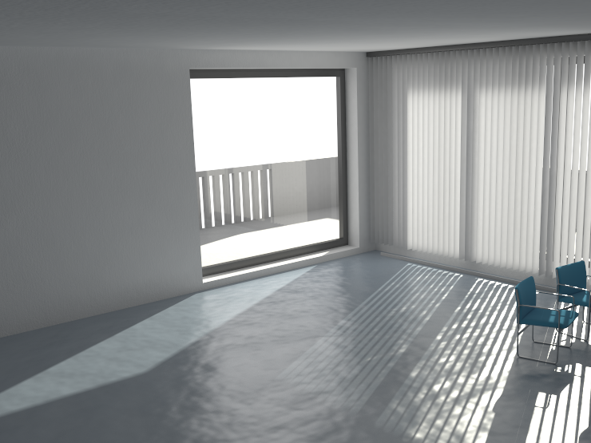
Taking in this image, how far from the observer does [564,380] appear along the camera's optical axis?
6.34 meters

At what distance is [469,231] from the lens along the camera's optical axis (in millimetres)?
10148

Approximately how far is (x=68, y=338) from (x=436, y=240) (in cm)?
549

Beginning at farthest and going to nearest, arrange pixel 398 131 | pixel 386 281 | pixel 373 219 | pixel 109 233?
pixel 373 219
pixel 398 131
pixel 386 281
pixel 109 233

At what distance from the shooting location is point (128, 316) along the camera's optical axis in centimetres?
868

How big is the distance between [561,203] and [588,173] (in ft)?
1.94

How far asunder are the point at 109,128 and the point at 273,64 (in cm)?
264

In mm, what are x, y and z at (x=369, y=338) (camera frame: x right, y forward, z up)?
(797, 7592, -1266)

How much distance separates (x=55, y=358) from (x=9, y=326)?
1.12 metres

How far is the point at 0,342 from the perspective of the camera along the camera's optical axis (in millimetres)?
7922

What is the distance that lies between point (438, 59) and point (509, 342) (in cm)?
458

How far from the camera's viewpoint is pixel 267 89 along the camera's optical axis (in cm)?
1043

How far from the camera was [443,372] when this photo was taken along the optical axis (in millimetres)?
6620

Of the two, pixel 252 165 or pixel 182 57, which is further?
pixel 252 165

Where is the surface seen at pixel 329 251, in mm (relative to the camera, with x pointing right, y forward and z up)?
(545, 11320, -487)

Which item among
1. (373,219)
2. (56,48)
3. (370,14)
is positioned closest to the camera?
(370,14)

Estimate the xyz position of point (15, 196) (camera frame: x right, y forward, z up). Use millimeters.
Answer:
(-3128, 8000, 275)

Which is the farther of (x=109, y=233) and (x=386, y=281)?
(x=386, y=281)

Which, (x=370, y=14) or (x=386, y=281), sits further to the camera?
(x=386, y=281)

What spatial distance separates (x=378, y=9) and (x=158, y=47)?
4.14 meters

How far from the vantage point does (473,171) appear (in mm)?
9884

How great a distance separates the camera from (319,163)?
11.2m

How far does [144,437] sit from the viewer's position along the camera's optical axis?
5575 mm
